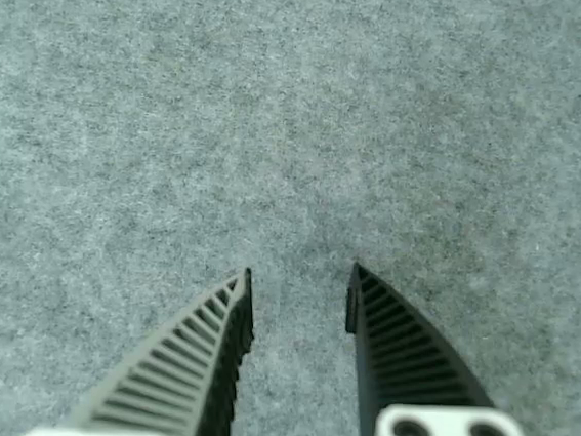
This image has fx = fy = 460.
Of the surface at column 545, row 97 and the surface at column 179, row 286, the one farther from the camera is the surface at column 545, row 97.
Of the surface at column 509, row 226 and the surface at column 17, row 367, the shallower in depth is the surface at column 17, row 367.
Going straight from the surface at column 545, row 97 to the surface at column 331, row 362 covers 6.0 in.
Along the camera's viewing axis, the surface at column 233, row 287 is 5.0 in out.
The surface at column 349, row 428 appears at a camera distance of 7.3 in.
